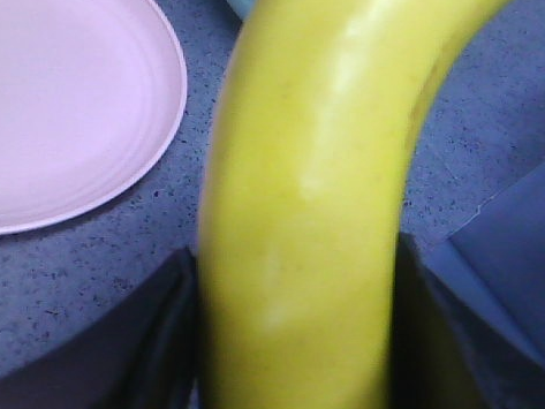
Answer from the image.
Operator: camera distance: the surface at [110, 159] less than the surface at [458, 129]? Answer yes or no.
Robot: Yes
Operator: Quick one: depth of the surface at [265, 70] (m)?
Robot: About 0.098 m
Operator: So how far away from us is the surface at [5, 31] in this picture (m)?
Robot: About 0.328 m
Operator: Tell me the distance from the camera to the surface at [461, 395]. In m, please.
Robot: About 0.082 m
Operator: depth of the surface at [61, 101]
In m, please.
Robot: About 0.319 m
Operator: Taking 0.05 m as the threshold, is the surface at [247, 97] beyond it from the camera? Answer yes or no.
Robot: Yes
